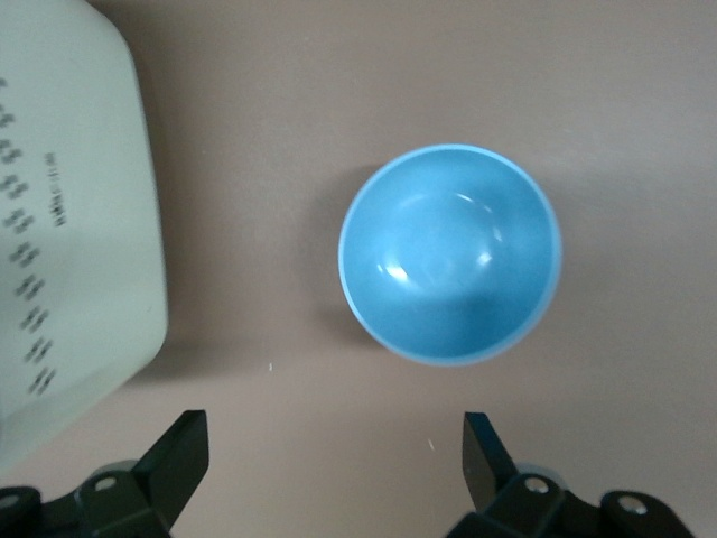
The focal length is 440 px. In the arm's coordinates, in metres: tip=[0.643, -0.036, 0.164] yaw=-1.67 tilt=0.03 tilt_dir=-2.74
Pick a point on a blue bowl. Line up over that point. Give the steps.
Blue bowl: at (452, 252)
Where the gripper would land: (345, 332)
Offset right in the image ≈ 0.078 m
Offset up in the image ≈ 0.059 m
Image right, in the arm's axes = (cos(yaw), sin(yaw)) = (cos(-1.67), sin(-1.67)) = (-0.099, -0.995)
Image up, in the arm's axes = (-sin(yaw), cos(yaw)) = (0.995, -0.099)
Move = offset right × image right + offset up × image up = 0.078 × (-0.099, -0.995) + 0.059 × (0.995, -0.099) = (0.051, -0.083) m
Goal = tip + move = (0.643, -0.036) + (0.051, -0.083) = (0.694, -0.119) m
Distance to move = √(0.051² + (-0.083)²) = 0.097 m
Lined up before moving (within 0.02 m)? 0.097 ≥ 0.02, so no
